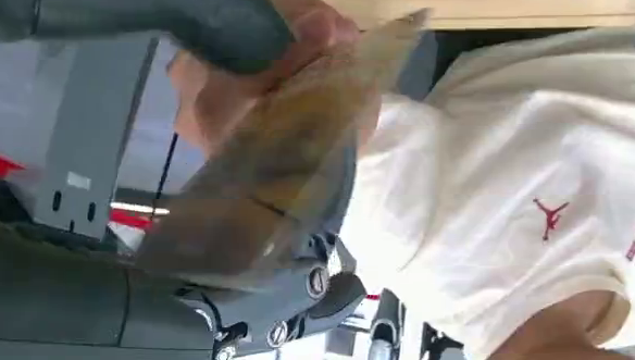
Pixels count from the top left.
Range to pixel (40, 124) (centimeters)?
109.3 cm

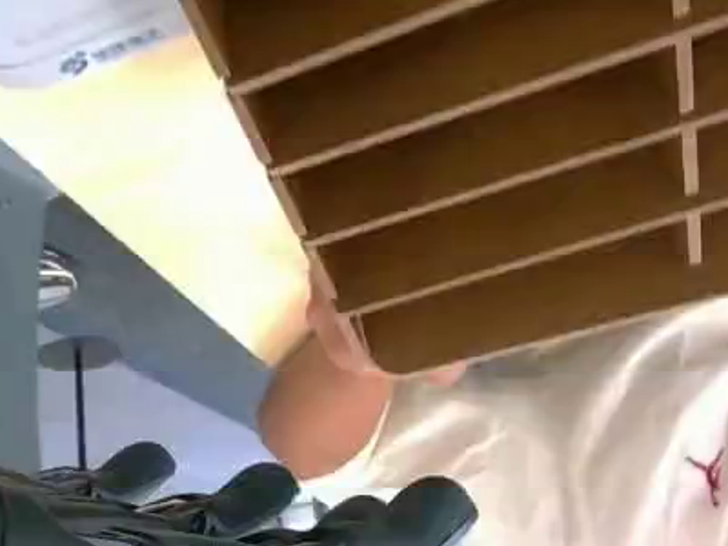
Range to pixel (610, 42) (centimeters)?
19.4 cm

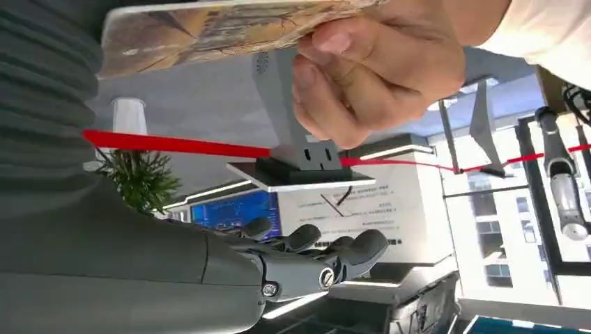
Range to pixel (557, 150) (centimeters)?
131.8 cm

